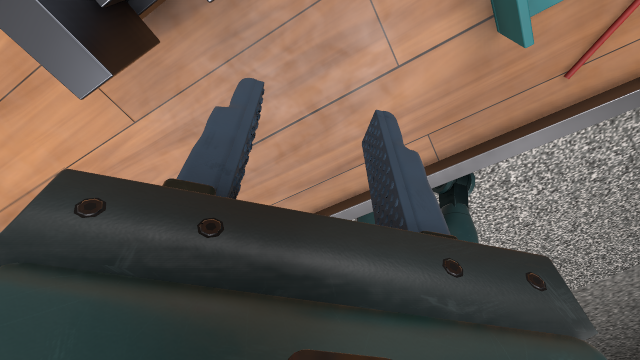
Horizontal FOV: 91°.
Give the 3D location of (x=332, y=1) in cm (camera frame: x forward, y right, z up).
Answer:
(37.2, 1.5, 21.0)

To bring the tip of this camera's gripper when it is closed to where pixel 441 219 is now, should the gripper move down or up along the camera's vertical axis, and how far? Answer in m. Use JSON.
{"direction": "down", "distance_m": 0.043}

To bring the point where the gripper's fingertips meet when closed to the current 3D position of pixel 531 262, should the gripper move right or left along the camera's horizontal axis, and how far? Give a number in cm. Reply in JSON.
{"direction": "right", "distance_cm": 5.2}

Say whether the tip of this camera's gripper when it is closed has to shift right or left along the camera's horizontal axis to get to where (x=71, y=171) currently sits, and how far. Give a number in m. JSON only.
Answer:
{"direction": "left", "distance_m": 0.046}

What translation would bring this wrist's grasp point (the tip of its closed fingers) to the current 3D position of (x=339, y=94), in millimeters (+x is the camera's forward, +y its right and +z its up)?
(294, 29, 89)

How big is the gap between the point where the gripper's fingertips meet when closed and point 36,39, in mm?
253

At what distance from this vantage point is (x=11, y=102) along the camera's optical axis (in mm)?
452

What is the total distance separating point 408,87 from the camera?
437mm

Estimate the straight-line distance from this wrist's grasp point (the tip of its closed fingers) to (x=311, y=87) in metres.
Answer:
0.30

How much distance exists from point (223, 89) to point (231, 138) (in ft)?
1.22

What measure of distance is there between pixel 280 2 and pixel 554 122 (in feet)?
1.33

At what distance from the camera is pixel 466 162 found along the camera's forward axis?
1.592ft

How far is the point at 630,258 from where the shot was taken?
6.691ft

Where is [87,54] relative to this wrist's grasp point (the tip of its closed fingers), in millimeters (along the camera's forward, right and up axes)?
(105, -185, 70)

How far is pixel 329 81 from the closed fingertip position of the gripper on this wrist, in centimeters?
30.1

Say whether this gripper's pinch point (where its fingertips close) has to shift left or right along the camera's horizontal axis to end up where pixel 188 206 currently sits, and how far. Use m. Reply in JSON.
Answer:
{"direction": "left", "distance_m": 0.024}

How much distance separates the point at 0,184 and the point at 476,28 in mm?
786

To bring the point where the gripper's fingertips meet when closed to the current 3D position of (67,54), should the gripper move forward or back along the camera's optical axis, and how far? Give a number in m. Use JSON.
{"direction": "forward", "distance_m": 0.105}

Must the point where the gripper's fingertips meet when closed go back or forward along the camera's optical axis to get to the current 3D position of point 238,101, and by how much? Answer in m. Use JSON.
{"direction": "back", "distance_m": 0.029}

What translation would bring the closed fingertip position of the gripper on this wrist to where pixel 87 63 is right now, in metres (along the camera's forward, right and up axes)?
(0.109, -0.188, 0.064)
